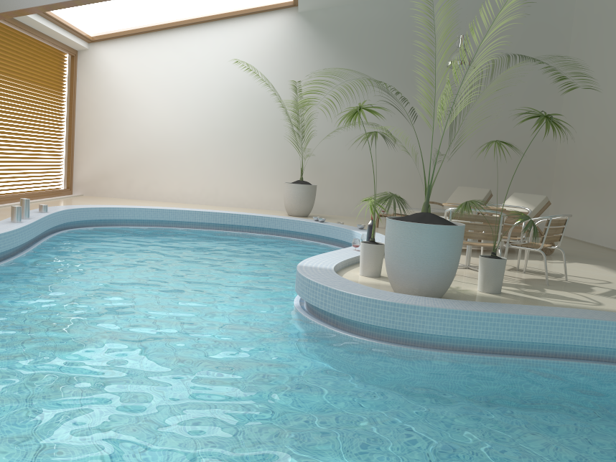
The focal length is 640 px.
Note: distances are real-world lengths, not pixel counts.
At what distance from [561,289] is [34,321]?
488 centimetres

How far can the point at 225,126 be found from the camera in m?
13.5

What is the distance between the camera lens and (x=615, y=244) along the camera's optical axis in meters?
10.8

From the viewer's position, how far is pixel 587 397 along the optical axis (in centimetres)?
396

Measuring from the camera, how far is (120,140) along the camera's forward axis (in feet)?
44.2

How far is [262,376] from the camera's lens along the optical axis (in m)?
3.84

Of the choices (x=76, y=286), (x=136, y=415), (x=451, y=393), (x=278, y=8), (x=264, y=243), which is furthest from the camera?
(x=278, y=8)

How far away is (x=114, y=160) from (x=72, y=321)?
30.7ft

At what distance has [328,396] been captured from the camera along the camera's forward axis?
3.61 m

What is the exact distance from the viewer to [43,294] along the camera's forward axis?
548 centimetres

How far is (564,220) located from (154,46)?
9.49 m

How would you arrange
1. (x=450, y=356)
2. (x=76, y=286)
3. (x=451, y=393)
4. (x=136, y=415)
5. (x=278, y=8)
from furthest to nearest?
(x=278, y=8)
(x=76, y=286)
(x=450, y=356)
(x=451, y=393)
(x=136, y=415)

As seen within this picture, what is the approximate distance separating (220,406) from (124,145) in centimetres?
1106

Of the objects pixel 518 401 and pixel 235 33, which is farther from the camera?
pixel 235 33

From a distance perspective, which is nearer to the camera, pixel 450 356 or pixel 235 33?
pixel 450 356

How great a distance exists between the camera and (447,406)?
3.61m

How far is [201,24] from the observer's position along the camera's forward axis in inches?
521

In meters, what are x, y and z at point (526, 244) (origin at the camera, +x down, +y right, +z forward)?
(0.15, 2.39, 6.99)

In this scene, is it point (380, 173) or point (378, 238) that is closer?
point (378, 238)

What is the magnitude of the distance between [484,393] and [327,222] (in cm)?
711

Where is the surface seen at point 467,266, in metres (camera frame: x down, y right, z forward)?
(0.41, 1.82, 7.30)

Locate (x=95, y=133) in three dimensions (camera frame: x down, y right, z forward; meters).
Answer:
(-2.06, -4.49, 13.45)

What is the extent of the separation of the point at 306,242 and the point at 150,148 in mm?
4747
